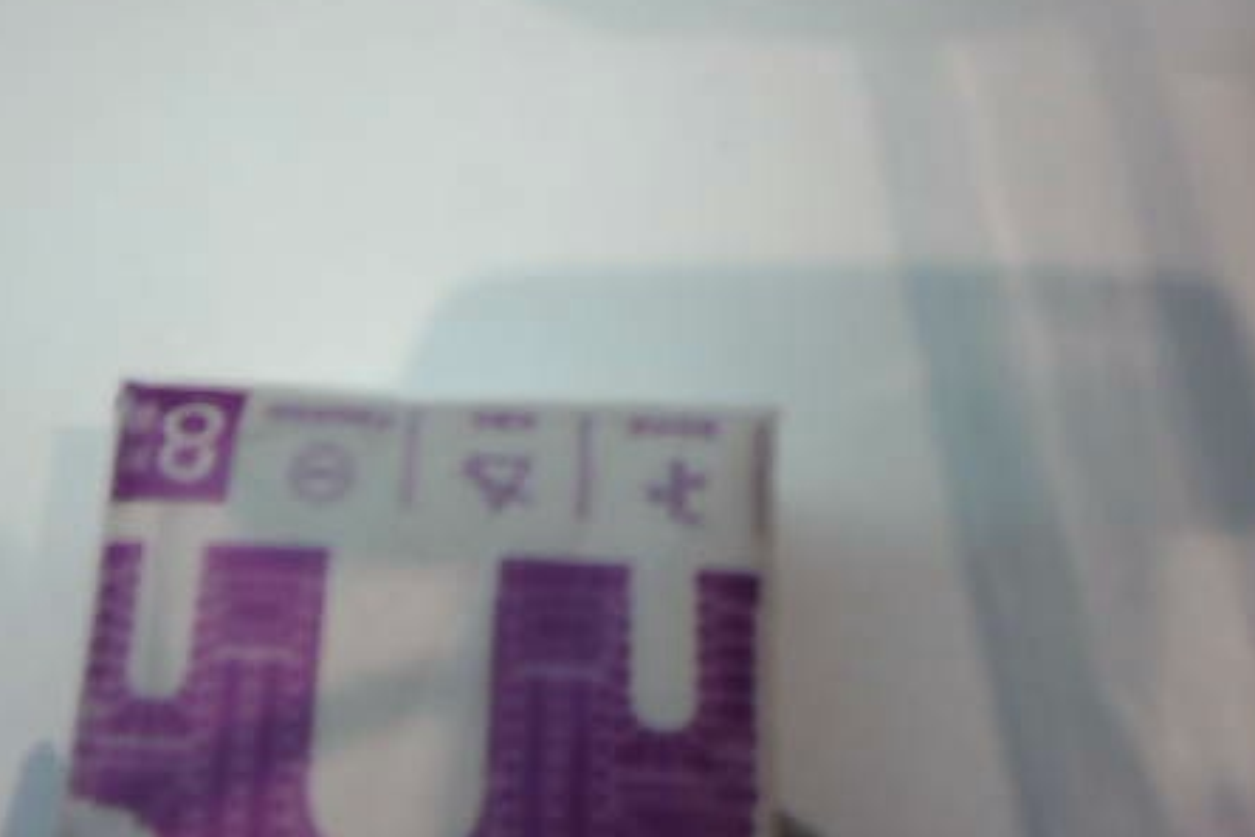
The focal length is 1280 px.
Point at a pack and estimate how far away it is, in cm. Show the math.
Location: (435, 711)
Opposite edges: (80, 700), (765, 700)
Span in pixels = 765 - 80 = 685 px
Physical span ≈ 5.0 cm
Distance = focal length · physical span / span in pixels = 1280 · 5.0 / 685 = 9.3 cm
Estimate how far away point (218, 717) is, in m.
0.093
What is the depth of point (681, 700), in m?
0.091
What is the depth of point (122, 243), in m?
0.137
